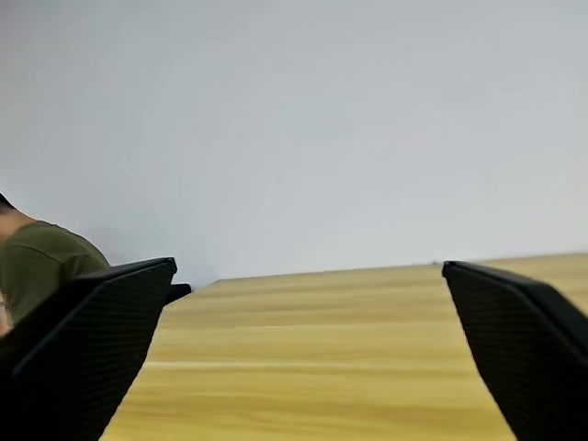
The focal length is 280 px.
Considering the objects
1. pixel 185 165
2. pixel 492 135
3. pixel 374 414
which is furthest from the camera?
pixel 185 165

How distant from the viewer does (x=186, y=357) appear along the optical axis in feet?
1.505

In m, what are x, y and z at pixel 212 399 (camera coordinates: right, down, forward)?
(-0.107, 0.199, 0.348)

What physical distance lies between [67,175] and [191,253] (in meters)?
0.511

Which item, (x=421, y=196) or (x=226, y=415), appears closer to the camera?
(x=226, y=415)

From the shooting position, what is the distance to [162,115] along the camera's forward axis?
0.813 metres

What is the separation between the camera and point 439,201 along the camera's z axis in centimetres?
69.0

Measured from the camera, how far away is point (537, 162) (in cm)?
61.9

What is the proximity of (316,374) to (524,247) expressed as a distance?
0.619 m

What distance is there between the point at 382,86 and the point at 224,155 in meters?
0.452

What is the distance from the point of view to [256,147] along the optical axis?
77.2cm

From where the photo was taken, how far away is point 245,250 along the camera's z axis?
862 millimetres

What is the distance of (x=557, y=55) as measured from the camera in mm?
564

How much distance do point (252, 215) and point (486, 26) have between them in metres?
0.701

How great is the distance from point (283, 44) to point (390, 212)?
0.500 metres

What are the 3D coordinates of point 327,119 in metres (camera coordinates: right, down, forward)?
(0.073, -0.305, 0.709)

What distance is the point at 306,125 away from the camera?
725 mm

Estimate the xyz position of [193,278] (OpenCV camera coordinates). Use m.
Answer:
(-0.356, 0.134, 0.938)

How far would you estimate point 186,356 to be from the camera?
1.529 feet

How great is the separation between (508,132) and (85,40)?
1166 millimetres

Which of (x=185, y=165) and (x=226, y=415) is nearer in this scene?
(x=226, y=415)

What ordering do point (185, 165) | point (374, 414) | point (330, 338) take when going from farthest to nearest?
point (185, 165)
point (330, 338)
point (374, 414)

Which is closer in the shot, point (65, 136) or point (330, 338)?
point (330, 338)
